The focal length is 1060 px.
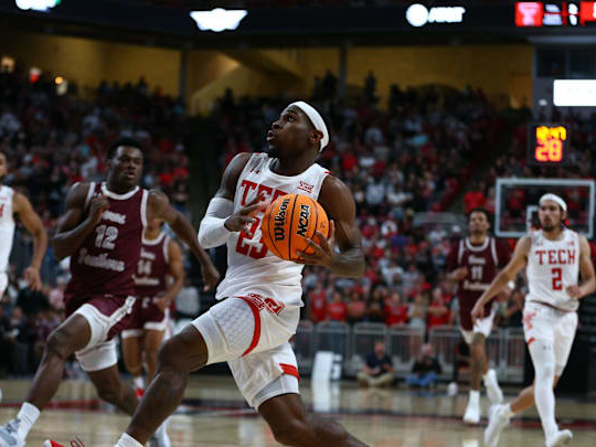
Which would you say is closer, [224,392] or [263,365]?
[263,365]

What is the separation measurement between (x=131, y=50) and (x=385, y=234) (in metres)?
18.3

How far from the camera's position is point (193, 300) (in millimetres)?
19840

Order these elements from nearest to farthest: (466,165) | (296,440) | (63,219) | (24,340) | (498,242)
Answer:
(296,440)
(63,219)
(498,242)
(24,340)
(466,165)

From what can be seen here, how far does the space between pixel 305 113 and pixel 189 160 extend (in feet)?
81.0

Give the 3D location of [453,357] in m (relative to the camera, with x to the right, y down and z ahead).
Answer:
(2.75, 2.37, 18.74)

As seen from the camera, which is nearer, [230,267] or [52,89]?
[230,267]

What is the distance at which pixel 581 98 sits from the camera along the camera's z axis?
19183 mm

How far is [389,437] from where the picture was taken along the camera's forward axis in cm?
969

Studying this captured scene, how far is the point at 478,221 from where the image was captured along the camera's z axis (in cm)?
1334

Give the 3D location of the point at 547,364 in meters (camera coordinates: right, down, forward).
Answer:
(2.13, 1.21, 9.00)

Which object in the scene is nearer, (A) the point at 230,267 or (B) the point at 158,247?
(A) the point at 230,267

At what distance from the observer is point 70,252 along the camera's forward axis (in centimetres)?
722

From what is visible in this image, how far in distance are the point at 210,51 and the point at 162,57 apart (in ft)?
7.00

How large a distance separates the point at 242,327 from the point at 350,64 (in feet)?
111

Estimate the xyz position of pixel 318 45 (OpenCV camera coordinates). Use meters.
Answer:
(0.65, -5.66, 33.60)

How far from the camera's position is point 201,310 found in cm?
2193

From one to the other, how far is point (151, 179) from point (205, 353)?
69.2 ft

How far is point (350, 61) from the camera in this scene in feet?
126

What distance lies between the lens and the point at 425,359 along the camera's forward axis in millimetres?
18520

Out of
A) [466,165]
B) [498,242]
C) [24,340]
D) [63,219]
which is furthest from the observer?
[466,165]

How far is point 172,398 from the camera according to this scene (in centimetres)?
511

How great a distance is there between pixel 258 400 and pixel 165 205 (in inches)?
107
